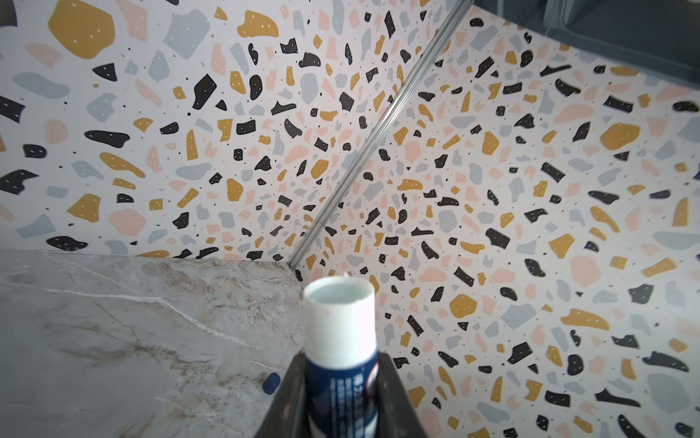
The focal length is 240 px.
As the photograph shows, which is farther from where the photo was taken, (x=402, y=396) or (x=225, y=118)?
(x=225, y=118)

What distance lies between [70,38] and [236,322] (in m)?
0.482

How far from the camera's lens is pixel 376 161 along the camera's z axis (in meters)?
0.804

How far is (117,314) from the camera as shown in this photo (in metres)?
0.396

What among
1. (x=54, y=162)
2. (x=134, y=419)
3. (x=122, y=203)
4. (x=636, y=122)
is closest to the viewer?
(x=134, y=419)

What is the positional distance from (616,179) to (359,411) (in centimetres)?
77.6

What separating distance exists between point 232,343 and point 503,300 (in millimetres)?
627

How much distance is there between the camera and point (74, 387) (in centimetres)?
30.1

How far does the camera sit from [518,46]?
65.2 cm

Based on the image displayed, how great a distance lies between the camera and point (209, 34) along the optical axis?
1.299 feet

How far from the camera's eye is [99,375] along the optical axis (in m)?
0.325

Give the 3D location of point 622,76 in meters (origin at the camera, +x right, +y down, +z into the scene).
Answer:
(0.634, -0.331, 0.559)

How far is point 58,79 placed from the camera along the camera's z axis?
1.065ft

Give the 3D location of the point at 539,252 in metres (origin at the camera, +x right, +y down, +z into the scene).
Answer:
(0.464, 0.047, 0.583)

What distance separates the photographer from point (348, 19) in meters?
0.532

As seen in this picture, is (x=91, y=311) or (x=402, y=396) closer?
(x=402, y=396)

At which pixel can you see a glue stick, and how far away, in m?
(341, 333), 0.071 m

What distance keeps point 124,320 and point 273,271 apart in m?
0.398
